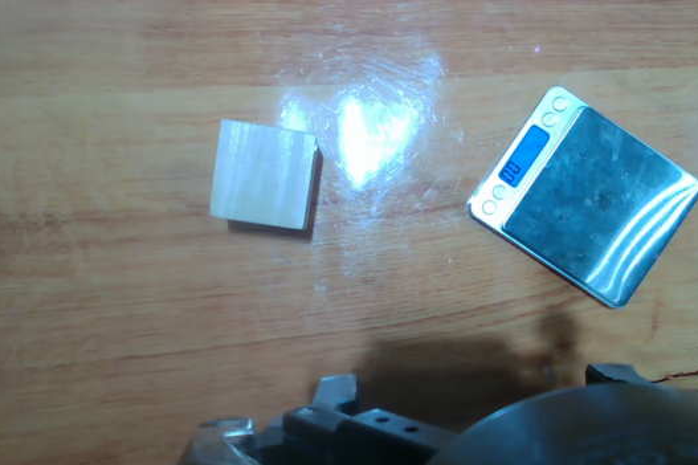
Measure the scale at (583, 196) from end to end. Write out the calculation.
Real span ≈ 12.6 cm
Edges: (509, 147), (662, 250)
Span in the image = √((662 − 509)² + (250 − 147)²) = 184 px
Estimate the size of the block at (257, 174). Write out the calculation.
Real span ≈ 6.1 cm
Edges: (215, 167), (312, 183)
Span in the image = √((312 − 215)² + (183 − 167)²) = 98 px
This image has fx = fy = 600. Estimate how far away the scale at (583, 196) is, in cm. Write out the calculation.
Depth = focal length × real span / span in the image = 600 × 12.6 / 184 = 41.1 cm
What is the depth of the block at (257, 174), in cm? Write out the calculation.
Depth = focal length × real span / span in the image = 600 × 6.1 / 98 = 37.3 cm
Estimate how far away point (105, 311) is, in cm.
43.0
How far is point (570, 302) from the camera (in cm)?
42.9
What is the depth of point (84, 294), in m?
0.430
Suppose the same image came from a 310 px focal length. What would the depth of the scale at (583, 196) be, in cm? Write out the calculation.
Depth = focal length × real span / span in the image = 310 × 12.6 / 184 = 21.2 cm
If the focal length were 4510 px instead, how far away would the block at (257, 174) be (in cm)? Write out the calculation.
Depth = focal length × real span / span in the image = 4510 × 6.1 / 98 = 280.7 cm
